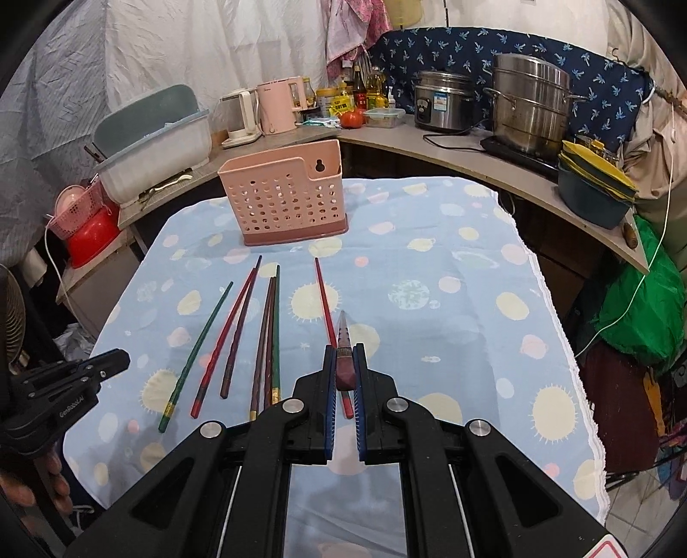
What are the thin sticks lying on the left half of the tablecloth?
Chopsticks
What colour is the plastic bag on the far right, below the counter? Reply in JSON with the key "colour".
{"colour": "green"}
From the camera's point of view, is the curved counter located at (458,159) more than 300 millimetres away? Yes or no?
Yes.
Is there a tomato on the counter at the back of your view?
Yes, there is a tomato on the counter at the back.
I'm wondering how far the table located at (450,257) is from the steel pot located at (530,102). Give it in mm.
619 millimetres.
